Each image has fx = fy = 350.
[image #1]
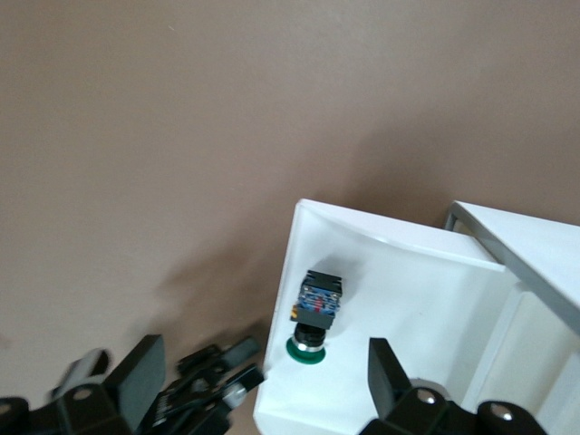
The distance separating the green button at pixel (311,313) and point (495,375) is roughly 150 mm.
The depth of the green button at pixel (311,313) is 305 mm.
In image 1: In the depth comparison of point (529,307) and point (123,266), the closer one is point (529,307).
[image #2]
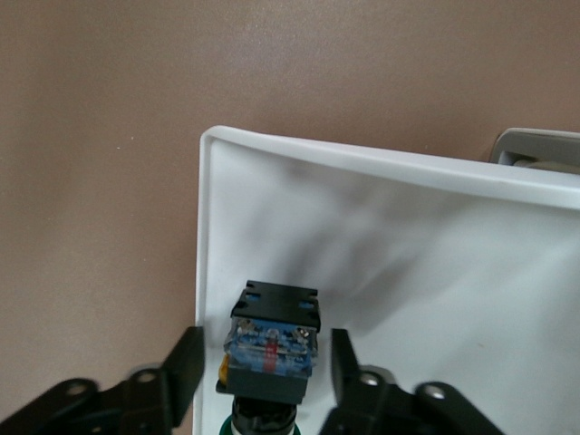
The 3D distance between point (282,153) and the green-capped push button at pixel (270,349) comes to 75 mm.
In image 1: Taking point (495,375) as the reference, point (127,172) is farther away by 130 mm.
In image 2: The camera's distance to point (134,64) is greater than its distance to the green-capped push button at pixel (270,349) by 67 mm.
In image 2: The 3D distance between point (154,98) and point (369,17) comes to 131 mm.
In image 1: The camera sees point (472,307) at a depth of 312 mm.
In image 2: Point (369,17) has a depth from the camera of 189 mm.
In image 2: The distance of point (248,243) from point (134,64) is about 130 mm.
